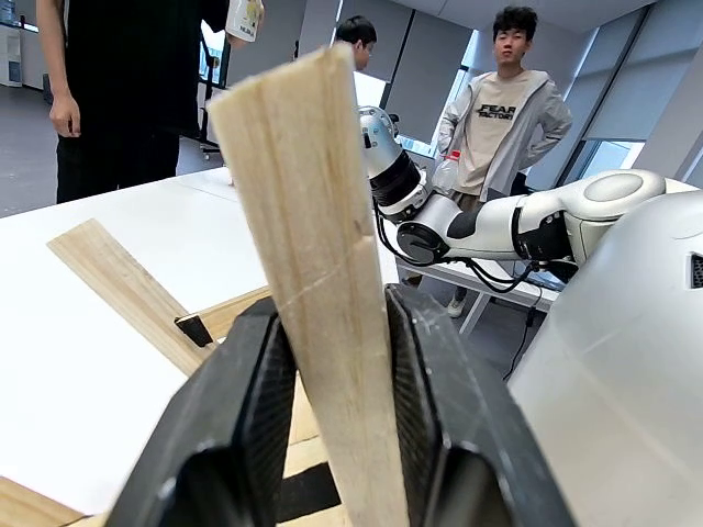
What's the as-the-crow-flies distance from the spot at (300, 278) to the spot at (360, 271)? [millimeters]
14 mm
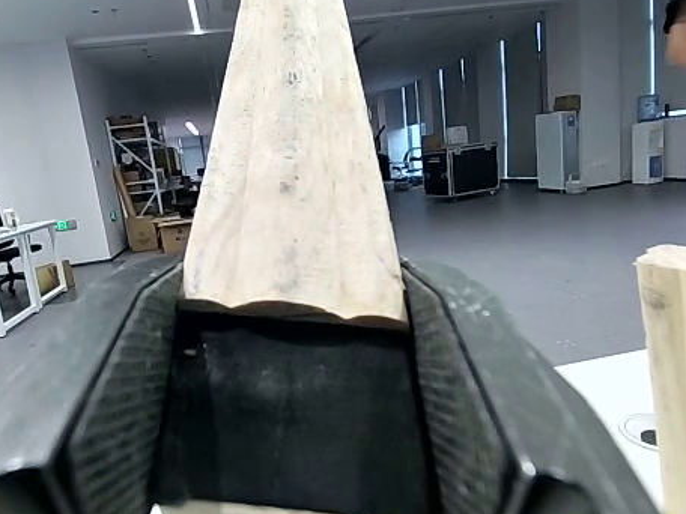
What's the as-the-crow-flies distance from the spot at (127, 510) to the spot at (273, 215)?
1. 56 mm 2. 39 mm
1
